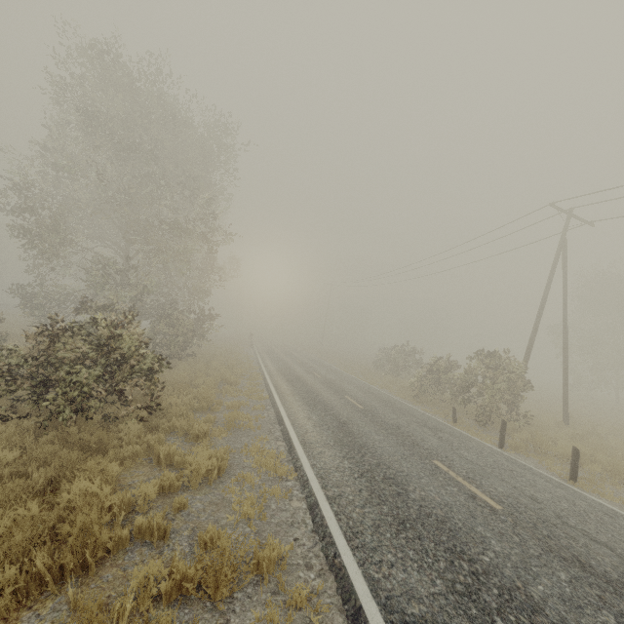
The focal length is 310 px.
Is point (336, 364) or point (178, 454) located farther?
point (336, 364)

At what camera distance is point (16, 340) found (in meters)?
17.2

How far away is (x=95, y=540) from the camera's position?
397 cm

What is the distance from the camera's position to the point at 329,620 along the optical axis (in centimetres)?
360

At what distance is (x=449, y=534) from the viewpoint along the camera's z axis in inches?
205

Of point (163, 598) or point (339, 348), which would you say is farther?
point (339, 348)

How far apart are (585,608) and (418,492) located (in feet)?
9.25

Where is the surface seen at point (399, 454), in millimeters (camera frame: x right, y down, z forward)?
(2386, 3906, 8531)

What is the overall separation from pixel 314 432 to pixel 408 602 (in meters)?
5.90

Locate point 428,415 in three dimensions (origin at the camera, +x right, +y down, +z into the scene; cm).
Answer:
(541, 482, 1448)

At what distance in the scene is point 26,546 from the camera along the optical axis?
3801 millimetres

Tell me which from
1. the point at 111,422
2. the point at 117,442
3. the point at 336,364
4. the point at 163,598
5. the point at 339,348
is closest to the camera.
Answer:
the point at 163,598

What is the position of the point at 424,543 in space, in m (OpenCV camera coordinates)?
(1.77, 3.64, 4.91)

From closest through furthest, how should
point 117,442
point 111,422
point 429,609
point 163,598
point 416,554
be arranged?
point 163,598 → point 429,609 → point 416,554 → point 117,442 → point 111,422

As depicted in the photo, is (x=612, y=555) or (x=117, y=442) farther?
(x=117, y=442)

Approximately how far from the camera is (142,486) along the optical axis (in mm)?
5074

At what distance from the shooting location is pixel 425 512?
5801 mm

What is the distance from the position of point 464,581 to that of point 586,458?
384 inches

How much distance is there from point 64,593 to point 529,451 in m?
13.8

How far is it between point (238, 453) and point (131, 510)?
2924mm

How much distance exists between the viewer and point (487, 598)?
3.98m
